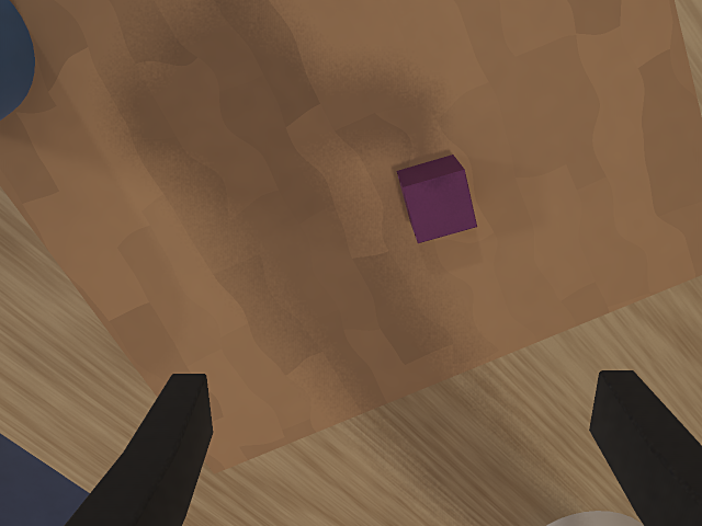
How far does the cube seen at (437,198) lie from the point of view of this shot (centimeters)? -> 26 cm
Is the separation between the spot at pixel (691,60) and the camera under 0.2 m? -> no
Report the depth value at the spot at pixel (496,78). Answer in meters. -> 0.27 m
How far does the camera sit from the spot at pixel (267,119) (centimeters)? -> 27 cm
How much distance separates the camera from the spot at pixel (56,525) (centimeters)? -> 160 cm
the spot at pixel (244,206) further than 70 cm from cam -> no
